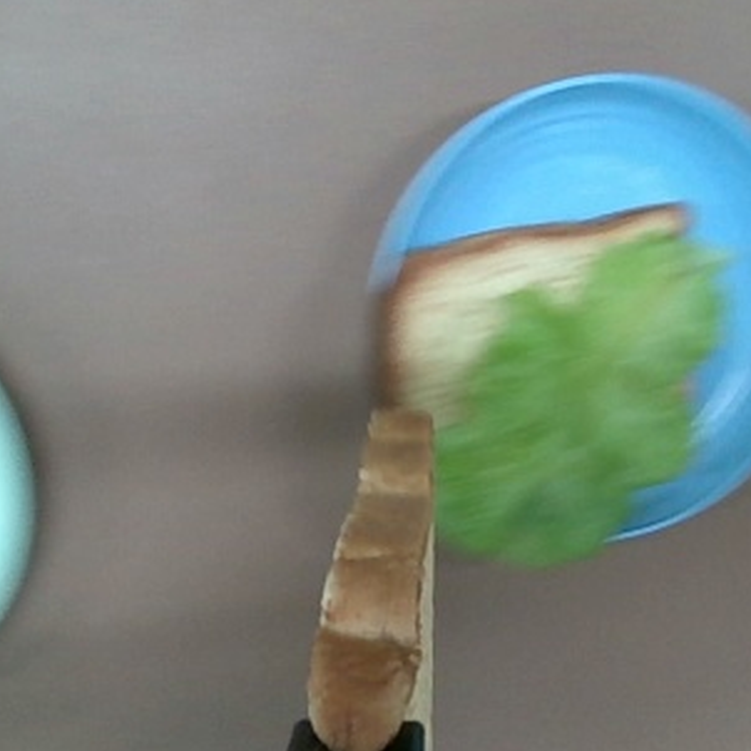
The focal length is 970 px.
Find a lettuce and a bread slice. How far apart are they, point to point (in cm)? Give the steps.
Lettuce: at (575, 421), depth ~ 36.9 cm
Bread slice: at (443, 302), depth ~ 37.6 cm
Difference in the image plane ~ 6.8 cm
Depth difference = 37.6 - 36.9 = 0.7 cm
Straight-line distance = sqrt(difference in the image plane**2 + depth difference**2) = sqrt(6.8**2 + 0.7**2) = 6.8 cm
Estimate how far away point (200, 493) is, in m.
0.418
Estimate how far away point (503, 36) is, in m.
0.396
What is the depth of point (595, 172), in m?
0.408
